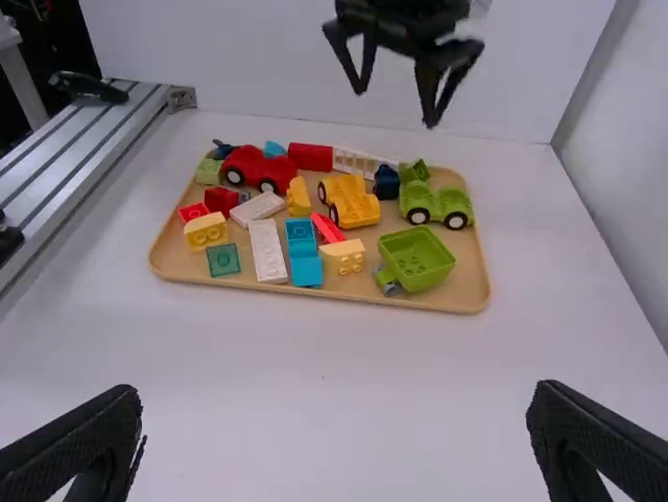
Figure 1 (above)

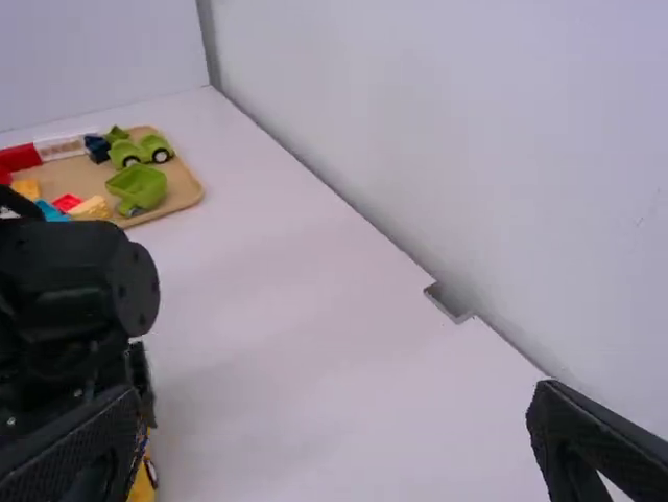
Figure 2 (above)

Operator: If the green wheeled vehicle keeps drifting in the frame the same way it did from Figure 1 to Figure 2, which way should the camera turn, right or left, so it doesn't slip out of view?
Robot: left
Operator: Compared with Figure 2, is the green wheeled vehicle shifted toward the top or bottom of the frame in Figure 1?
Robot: bottom
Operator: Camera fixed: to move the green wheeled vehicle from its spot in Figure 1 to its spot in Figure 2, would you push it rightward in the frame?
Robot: no
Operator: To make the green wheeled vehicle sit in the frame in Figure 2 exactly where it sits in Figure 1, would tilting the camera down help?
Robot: no
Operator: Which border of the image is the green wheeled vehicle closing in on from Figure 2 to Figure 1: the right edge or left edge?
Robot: right edge
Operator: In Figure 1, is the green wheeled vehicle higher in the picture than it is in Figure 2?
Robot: no
